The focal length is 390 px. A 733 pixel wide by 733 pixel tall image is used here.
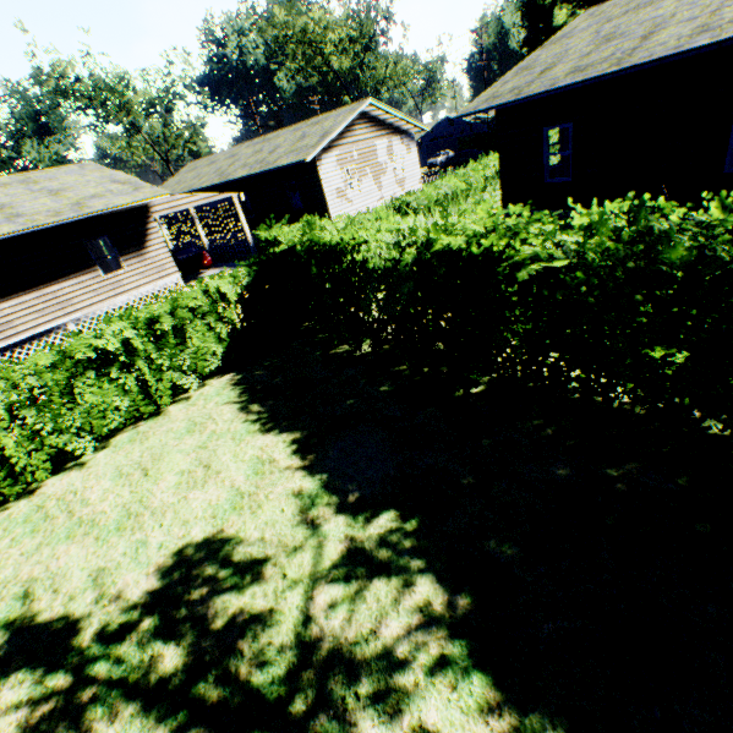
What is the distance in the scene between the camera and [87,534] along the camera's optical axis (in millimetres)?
6334

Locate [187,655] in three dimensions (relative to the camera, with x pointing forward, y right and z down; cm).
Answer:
(428, -192, 311)

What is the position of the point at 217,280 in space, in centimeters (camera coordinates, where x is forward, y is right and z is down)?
(1011, -380, -220)

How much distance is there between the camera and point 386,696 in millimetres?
3514

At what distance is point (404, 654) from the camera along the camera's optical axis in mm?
3769

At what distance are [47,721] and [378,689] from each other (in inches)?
136

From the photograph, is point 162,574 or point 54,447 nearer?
point 162,574

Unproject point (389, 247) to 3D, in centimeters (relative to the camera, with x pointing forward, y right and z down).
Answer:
(637, 39, -194)

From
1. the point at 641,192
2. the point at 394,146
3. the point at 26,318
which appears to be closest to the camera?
the point at 641,192

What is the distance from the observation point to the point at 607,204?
4.94 meters

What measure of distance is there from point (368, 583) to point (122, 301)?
59.0ft

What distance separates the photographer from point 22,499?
761 centimetres

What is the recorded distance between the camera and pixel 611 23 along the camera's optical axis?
37.1 ft

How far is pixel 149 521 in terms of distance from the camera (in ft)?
20.4

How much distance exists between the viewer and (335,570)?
4708mm

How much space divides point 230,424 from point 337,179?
18946mm

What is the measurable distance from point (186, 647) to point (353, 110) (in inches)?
1011

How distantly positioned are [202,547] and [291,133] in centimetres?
2705

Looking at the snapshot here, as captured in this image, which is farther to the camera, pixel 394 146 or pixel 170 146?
pixel 170 146

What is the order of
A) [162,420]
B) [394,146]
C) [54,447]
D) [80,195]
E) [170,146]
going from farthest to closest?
1. [170,146]
2. [394,146]
3. [80,195]
4. [162,420]
5. [54,447]

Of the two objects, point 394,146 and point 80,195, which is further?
point 394,146

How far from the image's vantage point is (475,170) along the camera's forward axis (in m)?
18.8

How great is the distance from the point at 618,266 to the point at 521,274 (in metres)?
0.94
